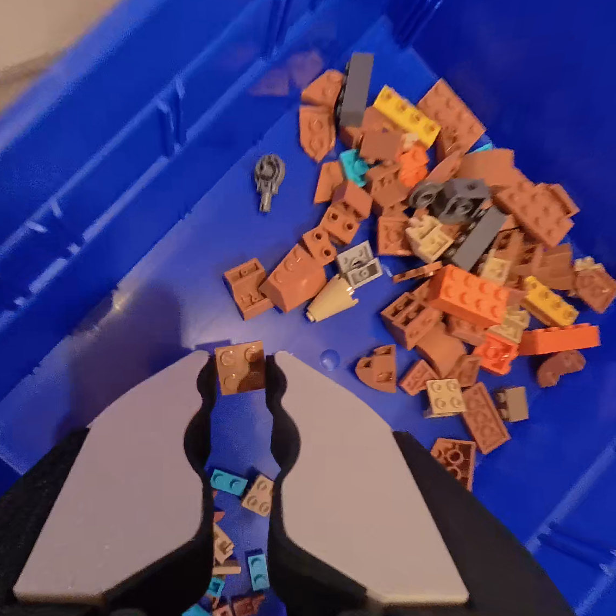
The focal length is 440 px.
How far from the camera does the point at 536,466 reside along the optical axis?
20.0 centimetres

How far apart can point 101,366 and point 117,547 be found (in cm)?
13.3

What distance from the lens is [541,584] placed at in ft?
0.212

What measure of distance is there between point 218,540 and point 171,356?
85 millimetres

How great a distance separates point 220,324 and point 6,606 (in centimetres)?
15.0

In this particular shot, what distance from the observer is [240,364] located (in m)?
0.138

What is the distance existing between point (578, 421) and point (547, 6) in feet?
0.527

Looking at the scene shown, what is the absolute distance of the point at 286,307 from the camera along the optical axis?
0.631 feet

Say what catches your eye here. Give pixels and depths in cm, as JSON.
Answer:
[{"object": "blue bin", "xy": [150, 296], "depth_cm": 18.7}, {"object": "small square brown plate", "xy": [239, 366], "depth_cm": 13.8}]

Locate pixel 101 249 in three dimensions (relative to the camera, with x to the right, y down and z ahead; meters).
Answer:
(-0.072, -0.019, 0.148)

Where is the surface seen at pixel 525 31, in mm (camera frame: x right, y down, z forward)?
(78, -100, 205)

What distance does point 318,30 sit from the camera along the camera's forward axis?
181 millimetres

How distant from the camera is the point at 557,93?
213 millimetres

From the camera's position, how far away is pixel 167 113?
0.417 feet

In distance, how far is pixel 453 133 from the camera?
229mm
